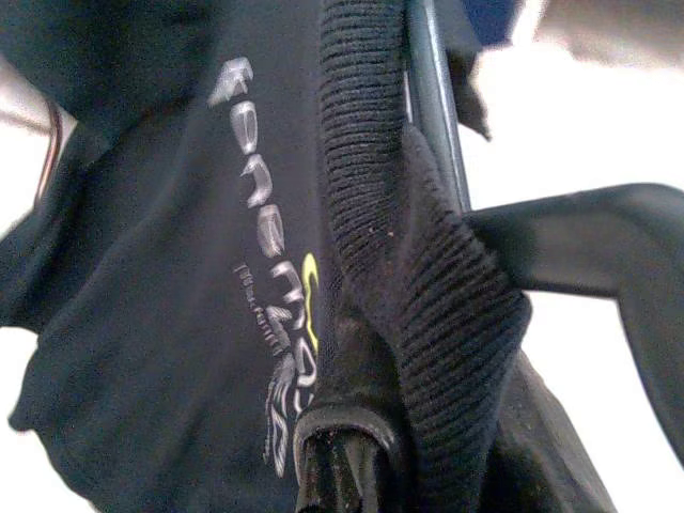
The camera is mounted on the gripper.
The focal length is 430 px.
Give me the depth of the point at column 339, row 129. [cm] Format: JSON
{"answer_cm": 7.6}
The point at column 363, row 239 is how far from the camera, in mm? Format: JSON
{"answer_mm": 72}
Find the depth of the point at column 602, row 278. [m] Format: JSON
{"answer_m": 0.076}
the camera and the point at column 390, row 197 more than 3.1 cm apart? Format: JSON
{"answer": true}
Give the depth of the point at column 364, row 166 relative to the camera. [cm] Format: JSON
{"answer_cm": 7.5}
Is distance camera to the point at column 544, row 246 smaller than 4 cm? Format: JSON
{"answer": false}
